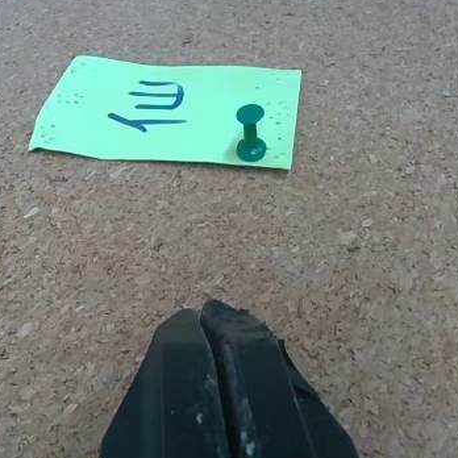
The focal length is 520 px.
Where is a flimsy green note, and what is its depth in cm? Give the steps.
Location: (136, 112)
Edges: (42, 104), (297, 121)
Span in pixels = √((297 - 42)² + (121 - 104)²) = 256 px
Real span ≈ 7.9 cm
Distance from the camera = focal length × real span / span in pixels = 520 × 7.9 / 256 = 16.0 cm
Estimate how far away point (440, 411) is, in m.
0.094
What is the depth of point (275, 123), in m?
0.149
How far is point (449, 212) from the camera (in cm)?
12.3
